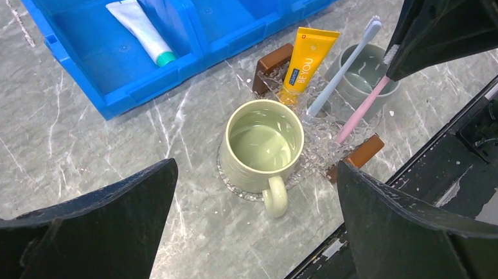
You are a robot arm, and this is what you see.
The white toothpaste at pixel column 124, row 9 is positioned to the gripper's left.
The pale blue toothbrush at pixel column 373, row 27 sits 0.21 m from the gripper's fingertips.
Looking down the gripper's axis, the fingertips are behind the white toothpaste at pixel column 124, row 9 by 0.35 m.
